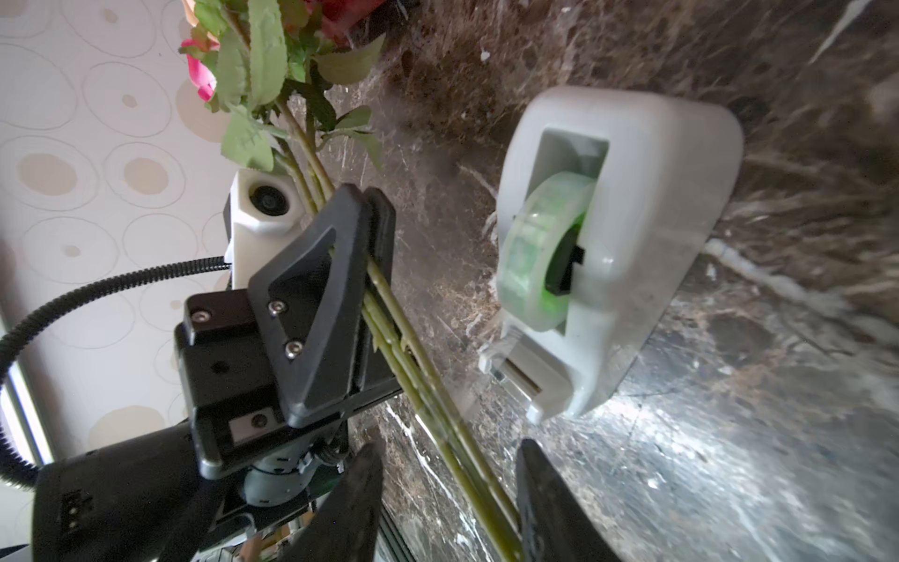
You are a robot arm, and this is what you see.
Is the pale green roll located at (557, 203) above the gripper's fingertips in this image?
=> yes
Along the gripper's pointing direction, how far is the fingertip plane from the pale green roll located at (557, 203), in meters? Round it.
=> 0.03
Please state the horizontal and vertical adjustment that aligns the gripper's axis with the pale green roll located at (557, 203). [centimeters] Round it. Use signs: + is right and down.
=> (3, -6)
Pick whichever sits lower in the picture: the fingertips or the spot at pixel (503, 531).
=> the spot at pixel (503, 531)
